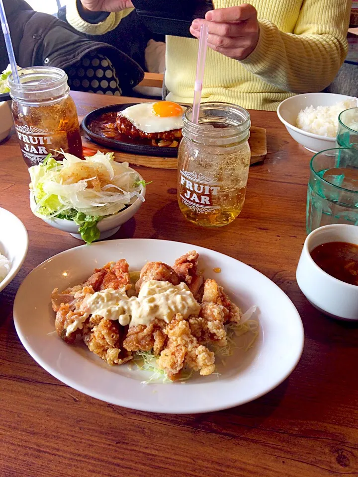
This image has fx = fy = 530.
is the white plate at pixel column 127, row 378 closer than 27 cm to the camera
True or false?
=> false
